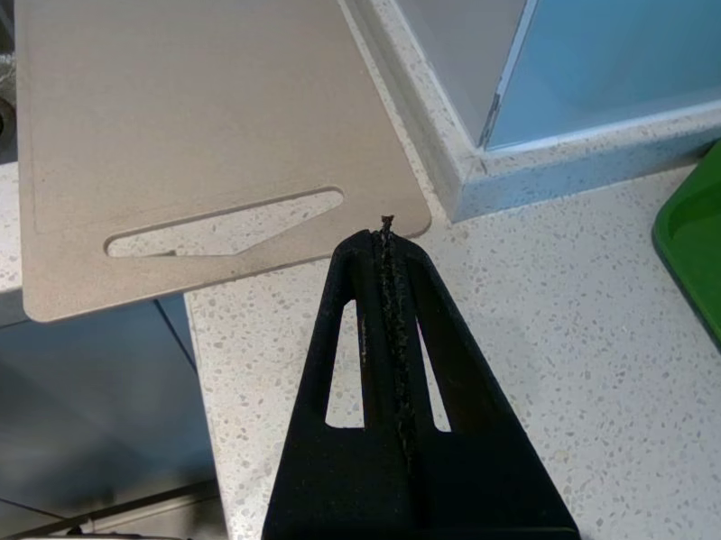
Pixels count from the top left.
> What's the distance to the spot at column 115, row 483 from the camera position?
71.3 centimeters
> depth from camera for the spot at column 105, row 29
42.7 centimeters
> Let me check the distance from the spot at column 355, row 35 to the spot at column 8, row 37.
53.6 centimeters
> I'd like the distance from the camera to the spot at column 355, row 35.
42.2 centimeters
